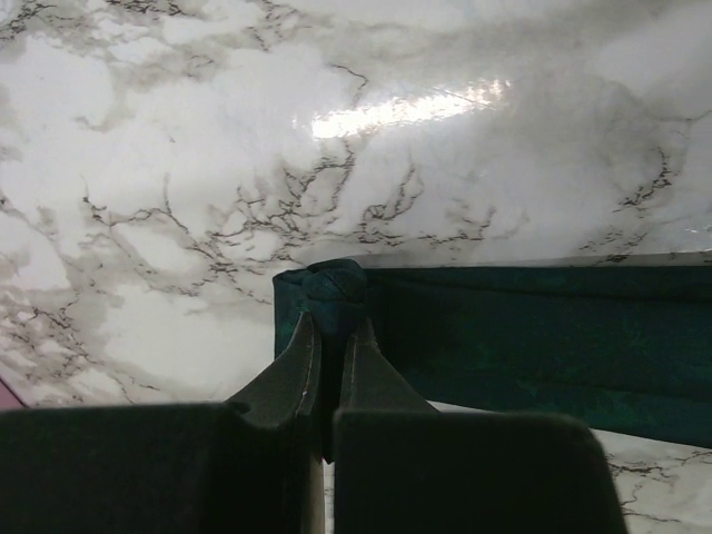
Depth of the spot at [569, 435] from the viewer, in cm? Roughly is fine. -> Roughly 3 cm from the viewpoint.
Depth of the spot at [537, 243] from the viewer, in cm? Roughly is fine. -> Roughly 15 cm from the viewpoint.
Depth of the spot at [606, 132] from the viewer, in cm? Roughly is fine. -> Roughly 13 cm from the viewpoint.
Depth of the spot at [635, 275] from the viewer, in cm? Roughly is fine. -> Roughly 14 cm from the viewpoint.
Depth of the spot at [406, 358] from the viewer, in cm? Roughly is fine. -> Roughly 17 cm from the viewpoint.
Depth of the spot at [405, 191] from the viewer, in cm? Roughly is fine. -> Roughly 16 cm from the viewpoint.
